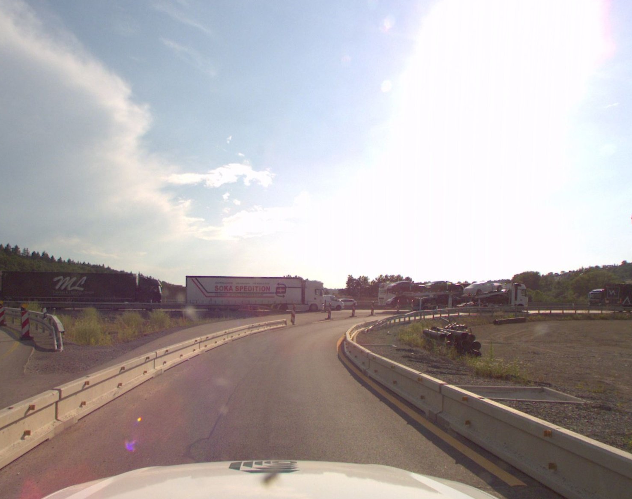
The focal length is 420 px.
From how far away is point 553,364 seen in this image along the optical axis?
1419 cm

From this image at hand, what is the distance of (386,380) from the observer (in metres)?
7.94

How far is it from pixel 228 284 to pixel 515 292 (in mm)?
38582

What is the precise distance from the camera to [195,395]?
21.4 feet

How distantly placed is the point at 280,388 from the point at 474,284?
55548 mm

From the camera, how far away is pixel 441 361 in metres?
12.3

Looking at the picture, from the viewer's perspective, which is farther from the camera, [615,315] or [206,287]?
[615,315]

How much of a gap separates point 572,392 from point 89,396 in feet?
28.1

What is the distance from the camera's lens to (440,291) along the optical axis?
55940 mm

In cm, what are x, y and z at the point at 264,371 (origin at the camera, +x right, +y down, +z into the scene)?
(-124, 281, 938)

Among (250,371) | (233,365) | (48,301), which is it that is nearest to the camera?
(250,371)

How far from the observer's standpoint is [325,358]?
12.4 m

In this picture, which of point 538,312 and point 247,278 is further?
point 538,312

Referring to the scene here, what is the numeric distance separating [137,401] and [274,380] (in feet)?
9.75

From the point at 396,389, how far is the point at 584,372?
7803 millimetres

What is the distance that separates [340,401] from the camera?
639 cm

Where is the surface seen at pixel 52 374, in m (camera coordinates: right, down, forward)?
(-5.69, 2.63, 8.00)

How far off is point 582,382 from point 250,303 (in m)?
39.6

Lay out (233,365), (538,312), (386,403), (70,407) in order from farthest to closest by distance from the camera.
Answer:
(538,312) > (233,365) > (386,403) > (70,407)

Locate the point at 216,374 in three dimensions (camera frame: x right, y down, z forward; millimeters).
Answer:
(-2214, 2718, 8677)

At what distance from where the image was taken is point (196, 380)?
26.1ft

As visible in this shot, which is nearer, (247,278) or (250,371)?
(250,371)

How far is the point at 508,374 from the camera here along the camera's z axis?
9.88 m
